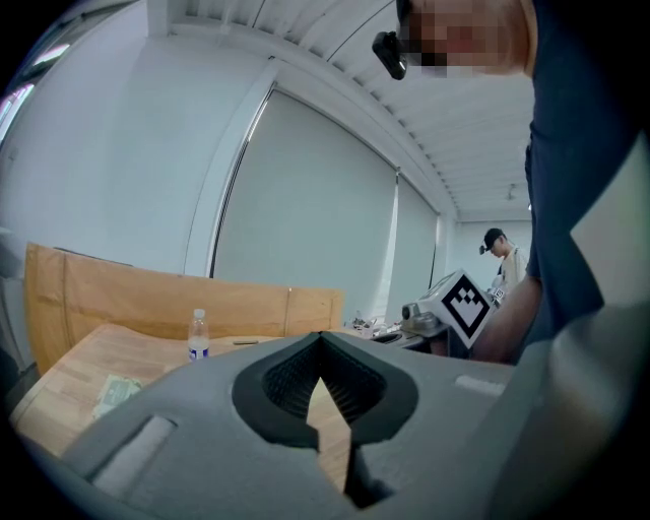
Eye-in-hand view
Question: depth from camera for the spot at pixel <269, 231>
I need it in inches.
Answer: 38.7in

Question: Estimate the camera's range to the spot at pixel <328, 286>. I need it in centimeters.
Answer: 129.9cm

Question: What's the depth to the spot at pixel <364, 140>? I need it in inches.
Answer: 57.7in

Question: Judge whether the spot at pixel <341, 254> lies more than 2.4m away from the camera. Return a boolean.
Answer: False

